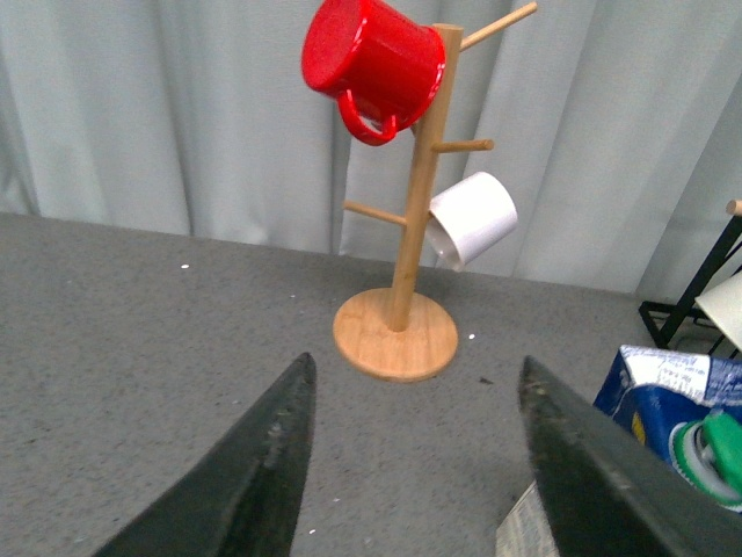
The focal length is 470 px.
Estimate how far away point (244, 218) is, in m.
0.59
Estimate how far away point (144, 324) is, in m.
0.47
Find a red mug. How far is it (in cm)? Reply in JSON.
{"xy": [375, 60], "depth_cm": 27.5}
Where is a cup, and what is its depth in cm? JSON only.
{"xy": [475, 214], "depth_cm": 39.5}
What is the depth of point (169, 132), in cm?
52.8
